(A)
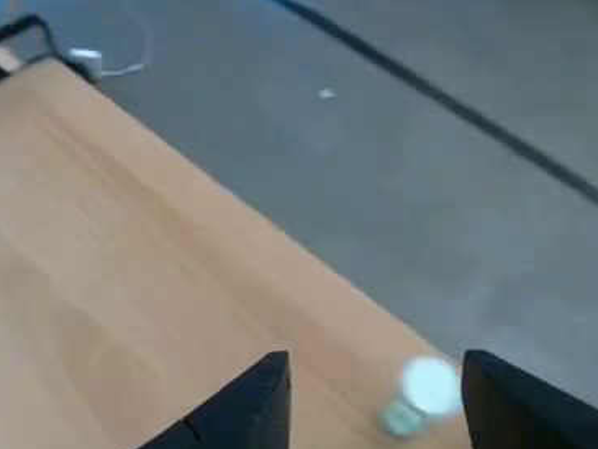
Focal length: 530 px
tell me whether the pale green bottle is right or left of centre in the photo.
Right.
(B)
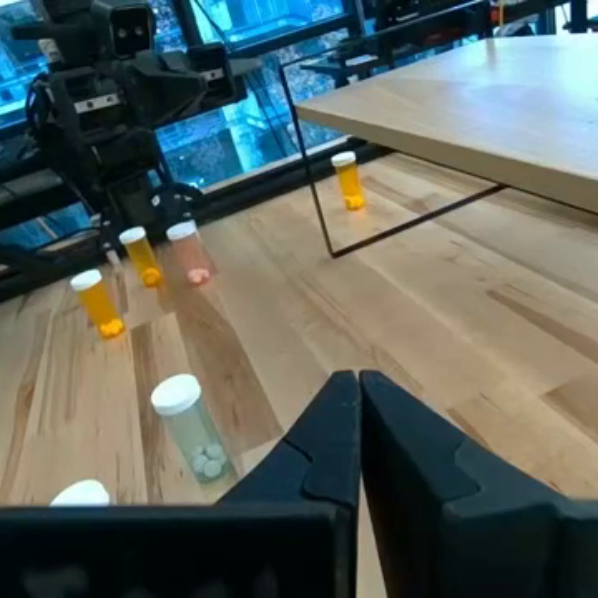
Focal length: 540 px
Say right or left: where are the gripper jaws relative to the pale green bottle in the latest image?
Right.
